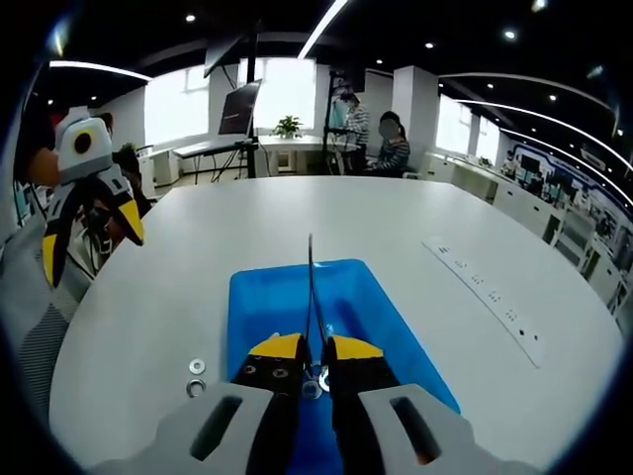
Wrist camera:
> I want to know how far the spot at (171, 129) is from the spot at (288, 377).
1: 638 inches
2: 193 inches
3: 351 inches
2
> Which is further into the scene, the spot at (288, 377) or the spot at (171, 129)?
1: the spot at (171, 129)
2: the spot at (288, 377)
1
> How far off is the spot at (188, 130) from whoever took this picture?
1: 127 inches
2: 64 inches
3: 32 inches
1
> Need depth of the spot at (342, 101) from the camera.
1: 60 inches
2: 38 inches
1
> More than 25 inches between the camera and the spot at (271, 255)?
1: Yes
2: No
2
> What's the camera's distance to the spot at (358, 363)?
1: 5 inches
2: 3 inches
2
